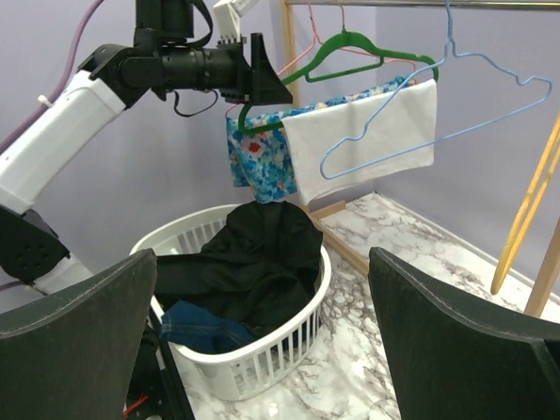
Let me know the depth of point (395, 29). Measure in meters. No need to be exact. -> 0.89 m
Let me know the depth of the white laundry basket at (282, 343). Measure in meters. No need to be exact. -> 0.60 m
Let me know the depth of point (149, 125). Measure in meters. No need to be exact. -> 0.76 m
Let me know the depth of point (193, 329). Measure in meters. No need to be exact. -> 0.55 m
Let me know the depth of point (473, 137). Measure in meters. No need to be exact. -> 0.81 m
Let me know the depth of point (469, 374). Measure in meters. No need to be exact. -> 0.07 m
